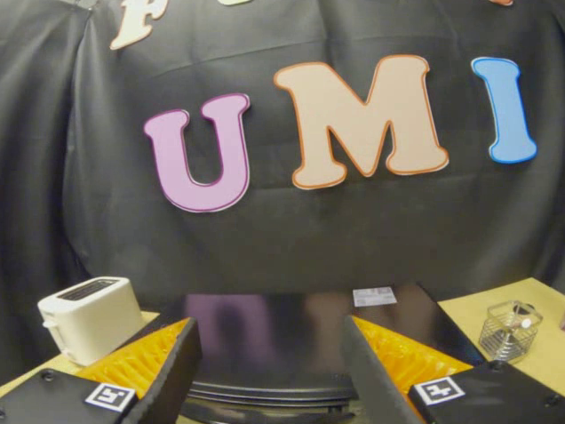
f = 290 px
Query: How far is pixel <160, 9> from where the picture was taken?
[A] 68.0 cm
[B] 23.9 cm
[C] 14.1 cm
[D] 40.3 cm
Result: [A] 68.0 cm
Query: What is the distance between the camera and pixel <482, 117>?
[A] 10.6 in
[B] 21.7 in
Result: [B] 21.7 in
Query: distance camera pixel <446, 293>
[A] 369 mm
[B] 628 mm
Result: [B] 628 mm
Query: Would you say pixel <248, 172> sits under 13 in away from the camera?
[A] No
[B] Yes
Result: [A] No
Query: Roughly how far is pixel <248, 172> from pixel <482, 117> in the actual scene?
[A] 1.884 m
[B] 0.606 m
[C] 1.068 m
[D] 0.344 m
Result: [B] 0.606 m
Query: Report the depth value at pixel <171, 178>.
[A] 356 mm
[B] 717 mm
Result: [B] 717 mm
